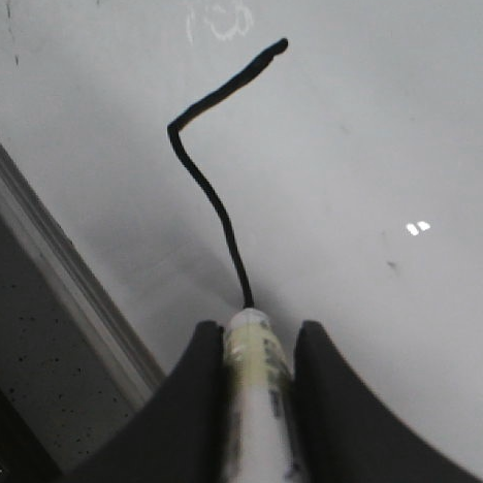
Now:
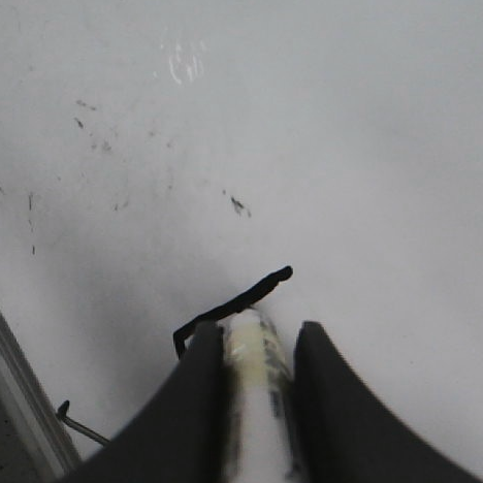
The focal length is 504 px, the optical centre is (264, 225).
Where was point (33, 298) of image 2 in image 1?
[23, 112]
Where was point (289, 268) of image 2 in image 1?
[287, 42]
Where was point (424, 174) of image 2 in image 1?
out of view
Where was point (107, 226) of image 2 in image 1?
[91, 24]
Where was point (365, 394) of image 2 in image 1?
on the gripper
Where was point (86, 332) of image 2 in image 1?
[80, 143]
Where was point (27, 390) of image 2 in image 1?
[27, 205]
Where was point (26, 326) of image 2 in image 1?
[19, 142]
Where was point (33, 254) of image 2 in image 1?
[17, 65]
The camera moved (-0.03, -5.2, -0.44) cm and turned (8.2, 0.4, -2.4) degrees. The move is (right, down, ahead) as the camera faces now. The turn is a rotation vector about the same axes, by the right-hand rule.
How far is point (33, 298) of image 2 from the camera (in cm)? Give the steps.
Same point in image 1: (23, 112)
Lens distortion: small
Without the rotation = (23, 112) rotated by (-8.2, -0.4, 2.4) degrees = (28, 176)
Parallax in y = 176 - 298 = -122 px
Pixels from centre = 176 - 225 = -49 px
Depth = (focal length * move down - pixels from centre * move ahead) / parallax = (504 * (-5.2) - (-49) * (-0.44)) / (-122) = (-2620.8 - 21.56) / (-122) = -2642.36 / (-122) = 21.7 cm
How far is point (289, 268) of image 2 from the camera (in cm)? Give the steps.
Same point in image 1: (287, 42)
Lens distortion: small
Without the rotation = (287, 42) rotated by (-8.2, -0.4, 2.4) degrees = (288, 121)
Parallax in y = 121 - 268 = -147 px
Pixels from centre = 121 - 225 = -104 px
Depth = (focal length * move down - pixels from centre * move ahead) / parallax = (504 * (-5.2) - (-104) * (-0.44)) / (-147) = (-2620.8 - 45.76) / (-147) = -2666.56 / (-147) = 18.1 cm
